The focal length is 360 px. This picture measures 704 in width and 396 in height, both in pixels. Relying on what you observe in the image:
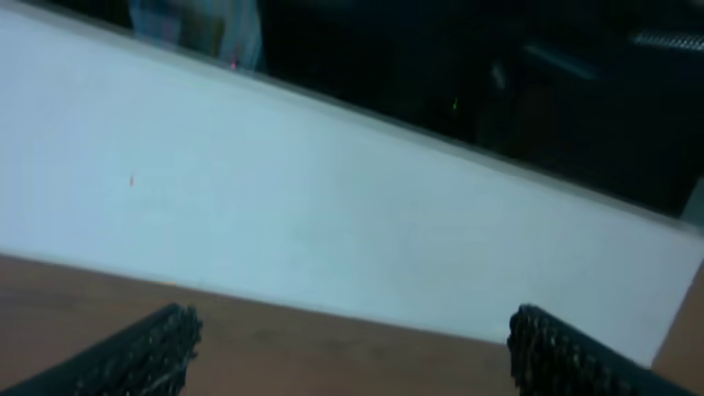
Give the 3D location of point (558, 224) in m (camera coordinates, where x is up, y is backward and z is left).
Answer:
(-0.057, -0.756, -0.432)

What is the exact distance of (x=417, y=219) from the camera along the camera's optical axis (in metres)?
0.681

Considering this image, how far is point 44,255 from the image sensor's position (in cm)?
56.7

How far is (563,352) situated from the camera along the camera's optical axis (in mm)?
73

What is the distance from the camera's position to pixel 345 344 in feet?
1.992

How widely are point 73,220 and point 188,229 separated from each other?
17.3 centimetres

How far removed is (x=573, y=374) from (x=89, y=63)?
658 millimetres

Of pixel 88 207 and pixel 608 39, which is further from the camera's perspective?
pixel 608 39

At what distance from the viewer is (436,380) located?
23.34 inches

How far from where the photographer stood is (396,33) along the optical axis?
68.3cm

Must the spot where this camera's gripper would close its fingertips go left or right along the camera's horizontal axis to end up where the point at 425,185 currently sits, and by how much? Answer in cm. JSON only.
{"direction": "right", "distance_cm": 13.1}

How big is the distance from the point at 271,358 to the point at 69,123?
0.458 meters

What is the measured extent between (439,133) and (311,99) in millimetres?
282

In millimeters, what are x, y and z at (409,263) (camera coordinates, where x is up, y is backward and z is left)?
(-128, -703, -107)

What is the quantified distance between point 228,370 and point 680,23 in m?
1.122

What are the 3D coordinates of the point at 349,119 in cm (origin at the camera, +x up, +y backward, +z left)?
(13.3, -60.4, 1.0)

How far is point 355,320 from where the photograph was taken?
69.7cm

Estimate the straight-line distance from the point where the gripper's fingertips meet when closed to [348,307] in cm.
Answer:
63.1

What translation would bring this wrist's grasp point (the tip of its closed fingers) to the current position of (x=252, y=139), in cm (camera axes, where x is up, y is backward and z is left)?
(13.0, -48.6, 16.6)

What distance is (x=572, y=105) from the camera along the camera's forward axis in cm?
79.1

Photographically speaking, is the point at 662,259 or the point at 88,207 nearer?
the point at 88,207

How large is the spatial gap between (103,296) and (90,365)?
58.4cm

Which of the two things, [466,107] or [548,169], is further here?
[548,169]

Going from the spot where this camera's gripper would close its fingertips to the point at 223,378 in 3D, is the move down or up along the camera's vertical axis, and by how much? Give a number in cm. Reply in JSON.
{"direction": "down", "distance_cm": 19.8}

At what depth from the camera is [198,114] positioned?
0.556 meters

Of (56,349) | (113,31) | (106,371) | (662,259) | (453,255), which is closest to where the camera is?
(106,371)

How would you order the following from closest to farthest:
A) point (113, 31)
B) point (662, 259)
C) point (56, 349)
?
point (56, 349) → point (113, 31) → point (662, 259)
